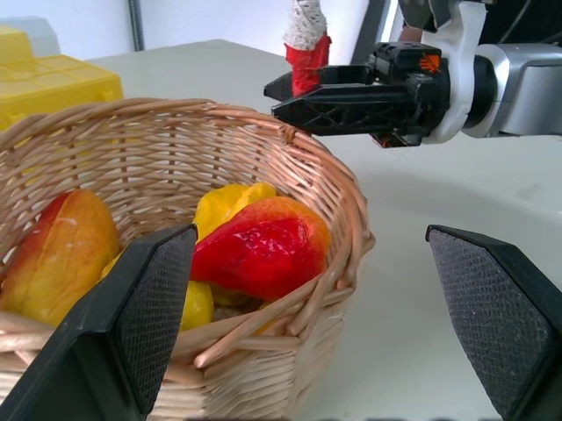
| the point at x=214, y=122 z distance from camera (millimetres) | 235 |
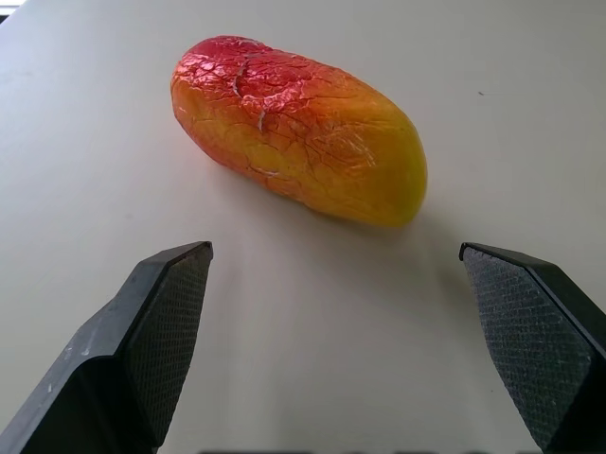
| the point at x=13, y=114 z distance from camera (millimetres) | 174 |
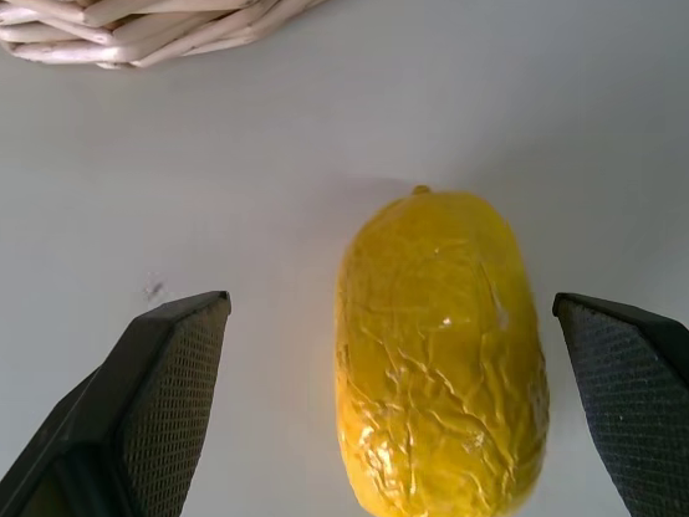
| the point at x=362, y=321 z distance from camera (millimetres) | 92 |
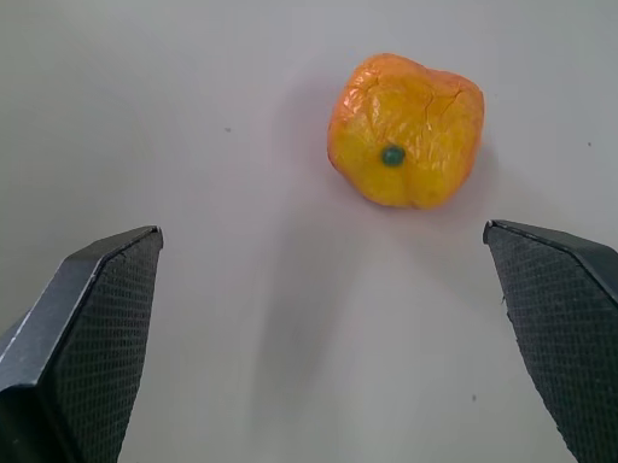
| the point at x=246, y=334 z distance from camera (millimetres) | 144 |
